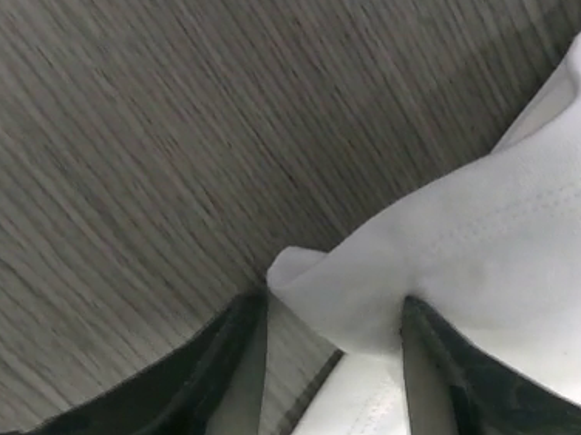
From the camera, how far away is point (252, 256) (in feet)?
0.491

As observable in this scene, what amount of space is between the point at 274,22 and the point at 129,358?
88 mm

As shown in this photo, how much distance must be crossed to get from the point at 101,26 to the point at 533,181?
0.098m

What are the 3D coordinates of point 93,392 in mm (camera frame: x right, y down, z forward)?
(-49, 44, 156)

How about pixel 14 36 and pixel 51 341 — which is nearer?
pixel 14 36

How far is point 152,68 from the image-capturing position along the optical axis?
0.134 m

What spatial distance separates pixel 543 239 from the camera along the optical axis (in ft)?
0.449

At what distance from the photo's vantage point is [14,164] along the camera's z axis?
0.136 m

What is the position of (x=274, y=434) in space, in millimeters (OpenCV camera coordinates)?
(-4, 60, 167)

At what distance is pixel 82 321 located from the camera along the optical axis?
15.0 centimetres

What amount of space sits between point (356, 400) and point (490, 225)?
0.204 ft

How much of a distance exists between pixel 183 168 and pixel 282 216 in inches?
1.01

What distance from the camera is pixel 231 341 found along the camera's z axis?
0.113 m

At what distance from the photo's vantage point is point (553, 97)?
134 mm

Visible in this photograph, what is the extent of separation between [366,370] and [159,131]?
3.16 inches

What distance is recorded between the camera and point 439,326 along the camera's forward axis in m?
0.119

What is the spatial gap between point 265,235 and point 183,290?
0.079 ft

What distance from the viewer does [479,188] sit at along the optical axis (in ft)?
0.432

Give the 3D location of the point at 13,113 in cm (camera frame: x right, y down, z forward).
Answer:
(-5.8, -2.2, 13.3)
